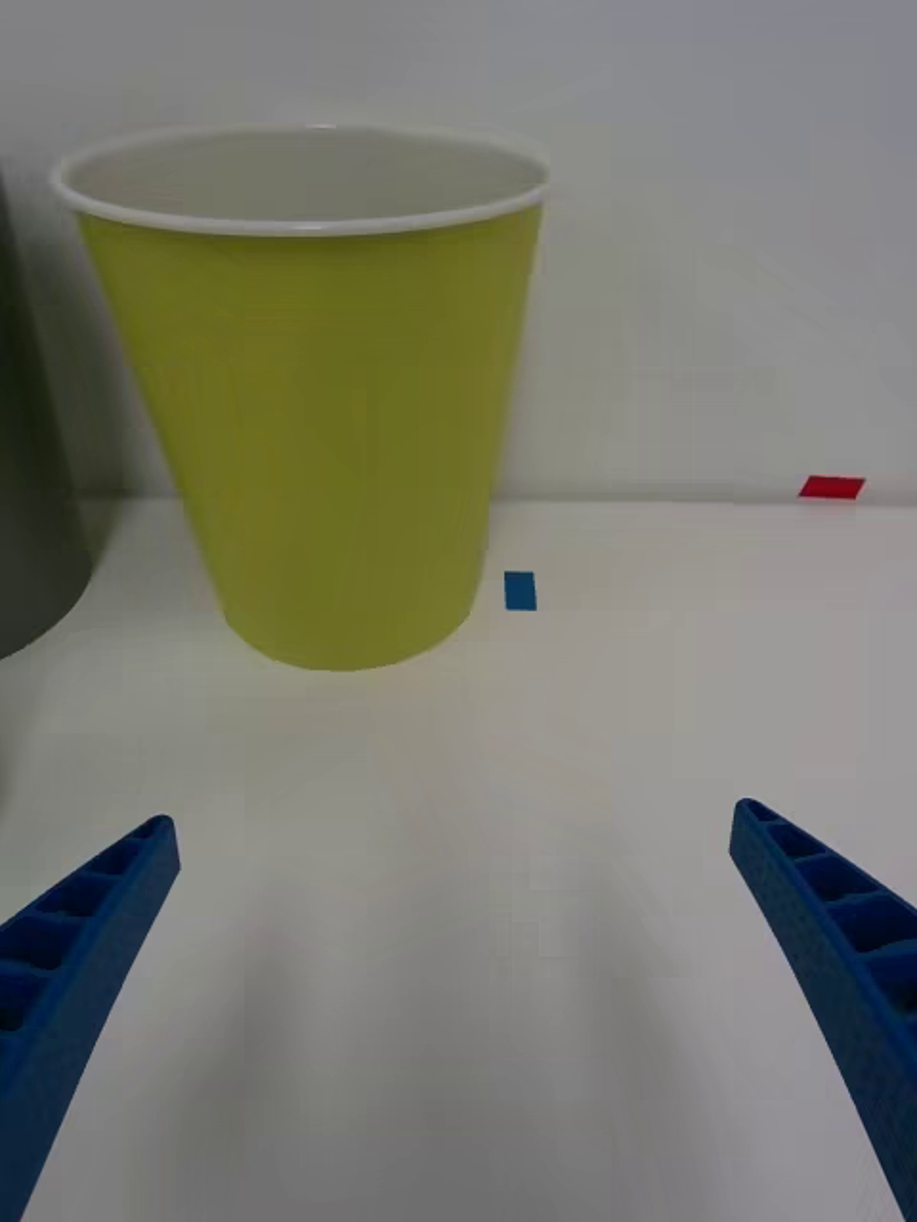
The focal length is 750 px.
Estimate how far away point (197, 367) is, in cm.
28.4
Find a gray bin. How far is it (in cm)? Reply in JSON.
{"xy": [29, 497], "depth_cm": 38.1}
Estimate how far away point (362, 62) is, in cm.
37.3
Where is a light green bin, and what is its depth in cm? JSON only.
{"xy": [335, 401], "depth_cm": 29.3}
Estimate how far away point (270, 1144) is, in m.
0.245
